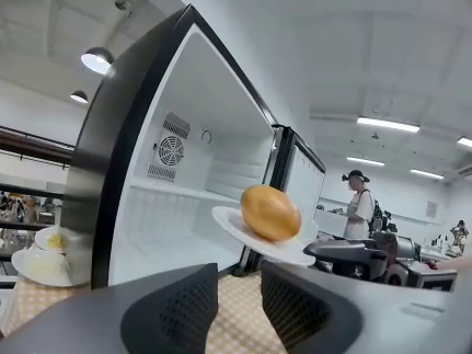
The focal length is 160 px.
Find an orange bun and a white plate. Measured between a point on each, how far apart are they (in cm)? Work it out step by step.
Orange bun: pixel (268, 214), depth: about 20.3 cm
White plate: pixel (236, 227), depth: about 20.0 cm
Offset in the image plane: about 4.4 cm
Depth offset = 20.3 - 20.0 = 0.3 cm
Total distance = sqrt(offset in the image plane^2 + depth offset^2) = sqrt(4.4^2 + 0.3^2) = 4.4 cm
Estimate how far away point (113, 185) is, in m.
0.146
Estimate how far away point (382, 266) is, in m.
0.162
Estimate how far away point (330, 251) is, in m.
0.187
